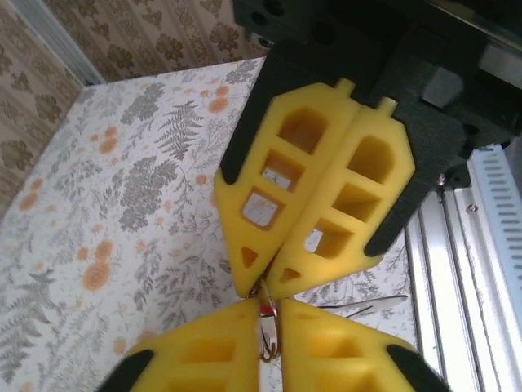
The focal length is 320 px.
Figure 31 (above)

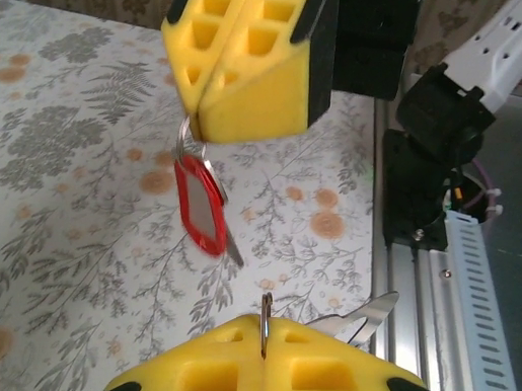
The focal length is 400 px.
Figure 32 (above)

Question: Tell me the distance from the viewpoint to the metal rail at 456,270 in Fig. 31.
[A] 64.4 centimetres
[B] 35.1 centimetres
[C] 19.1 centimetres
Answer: B

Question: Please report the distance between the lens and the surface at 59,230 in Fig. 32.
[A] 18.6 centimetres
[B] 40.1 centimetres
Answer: B

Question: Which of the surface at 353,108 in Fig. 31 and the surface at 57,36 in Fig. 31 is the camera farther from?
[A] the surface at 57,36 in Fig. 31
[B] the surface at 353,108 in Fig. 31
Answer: A

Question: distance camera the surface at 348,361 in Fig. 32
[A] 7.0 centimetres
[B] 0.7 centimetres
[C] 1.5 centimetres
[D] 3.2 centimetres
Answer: A

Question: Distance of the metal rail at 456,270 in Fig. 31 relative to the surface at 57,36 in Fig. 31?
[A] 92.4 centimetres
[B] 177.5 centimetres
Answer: A

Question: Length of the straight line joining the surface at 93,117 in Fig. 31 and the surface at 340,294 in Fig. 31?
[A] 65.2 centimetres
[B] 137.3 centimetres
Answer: A

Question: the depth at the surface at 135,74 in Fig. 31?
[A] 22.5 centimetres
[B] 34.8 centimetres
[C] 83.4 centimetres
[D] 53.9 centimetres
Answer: C

